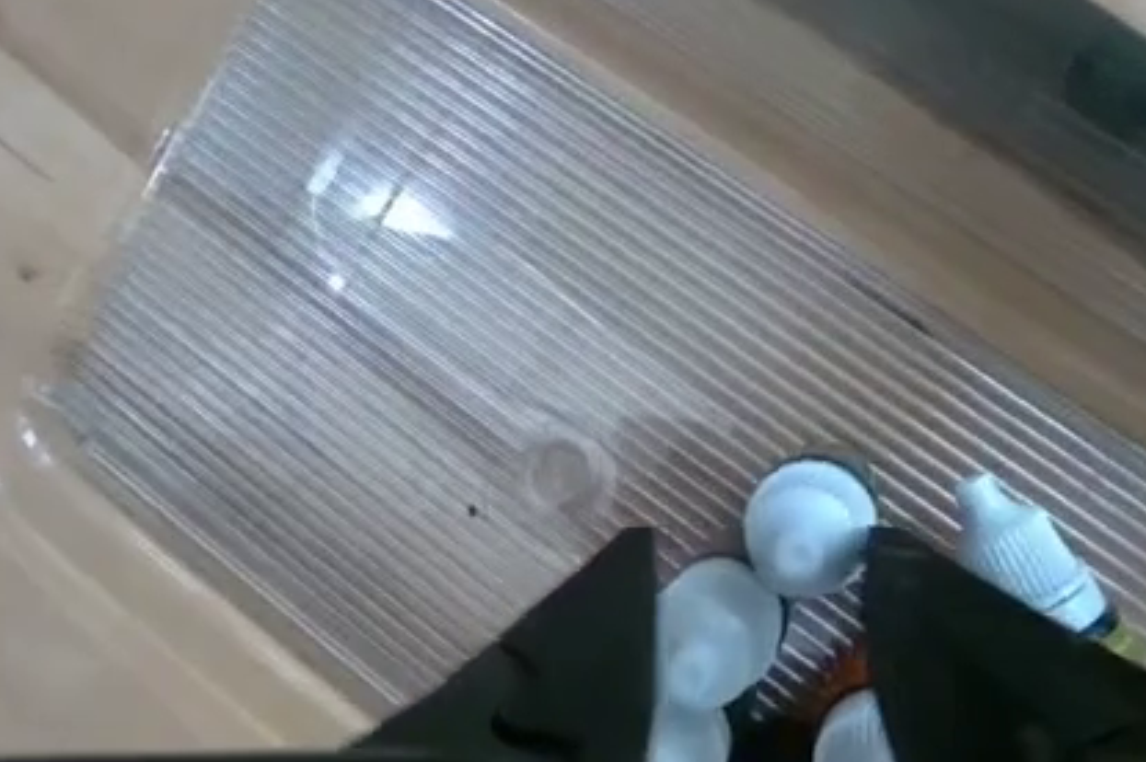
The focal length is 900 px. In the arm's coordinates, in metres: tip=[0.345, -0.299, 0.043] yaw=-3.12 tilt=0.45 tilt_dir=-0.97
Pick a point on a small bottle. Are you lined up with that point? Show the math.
Small bottle: pixel (1014, 553)
Spot straight below the gripper: (779, 544)
Error right in the image ≈ 0.034 m
Error up in the image ≈ -0.004 m
Image right, in the arm's axes = (cos(yaw), sin(yaw)) = (cos(-3.12), sin(-3.12)) = (-1.000, -0.022)
Image up, in the arm's axes = (-sin(yaw), cos(yaw)) = (0.022, -1.000)
Move = error right × image right + error up × image up = 0.034 × (-1.000, -0.022) + (-0.004) × (0.022, -1.000) = (-0.034, 0.003) m
Target = tip + move = (0.345, -0.299) + (-0.034, 0.003) = (0.311, -0.296) m
Distance to move = √((-0.034)² + 0.003²) = 0.034 m
Lined up (within 0.02 m)? 0.034 ≥ 0.02, so no
